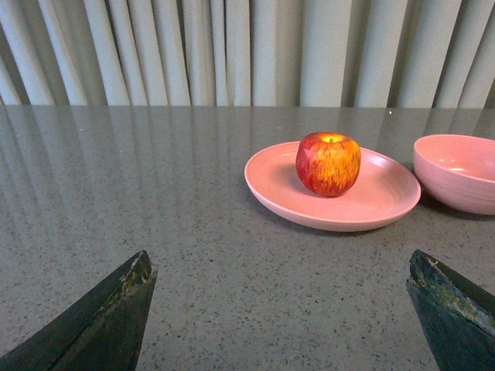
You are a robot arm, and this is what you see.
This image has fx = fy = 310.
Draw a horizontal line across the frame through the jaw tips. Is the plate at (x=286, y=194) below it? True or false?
False.

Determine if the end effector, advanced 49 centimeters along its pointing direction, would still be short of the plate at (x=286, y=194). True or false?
False

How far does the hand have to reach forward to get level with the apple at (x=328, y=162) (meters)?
Around 0.212 meters to go.

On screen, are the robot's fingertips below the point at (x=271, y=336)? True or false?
False.

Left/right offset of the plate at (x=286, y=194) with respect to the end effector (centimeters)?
Just about 3.7 centimeters to the right.

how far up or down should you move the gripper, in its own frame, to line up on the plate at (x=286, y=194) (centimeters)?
Move the gripper 11.4 centimeters down.

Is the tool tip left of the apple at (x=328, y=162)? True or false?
True

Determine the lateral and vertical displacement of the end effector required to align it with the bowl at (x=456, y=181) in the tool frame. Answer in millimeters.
To line the gripper up with the bowl at (x=456, y=181) in its own frame, it should move 195 millimeters to the right and 72 millimeters down.

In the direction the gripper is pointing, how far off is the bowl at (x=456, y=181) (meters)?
The bowl at (x=456, y=181) is 0.184 meters ahead.

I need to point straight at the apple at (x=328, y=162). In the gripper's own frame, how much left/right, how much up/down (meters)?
Move the gripper 0.075 meters to the right and 0.065 meters down.

